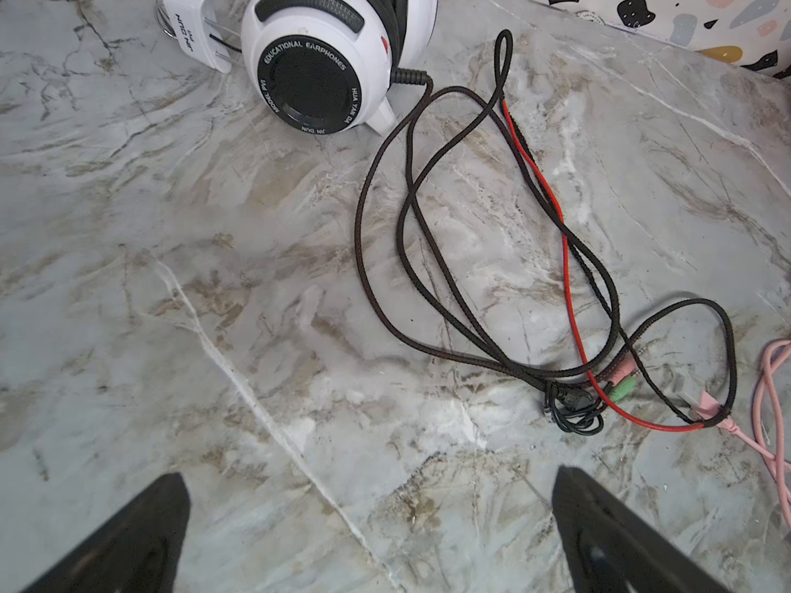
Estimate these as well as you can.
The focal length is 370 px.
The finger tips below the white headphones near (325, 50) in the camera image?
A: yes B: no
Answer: A
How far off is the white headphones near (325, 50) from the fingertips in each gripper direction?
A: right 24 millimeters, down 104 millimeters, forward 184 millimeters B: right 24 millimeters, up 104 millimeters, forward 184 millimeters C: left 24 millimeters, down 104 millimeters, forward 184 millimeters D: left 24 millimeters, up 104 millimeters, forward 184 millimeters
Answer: D
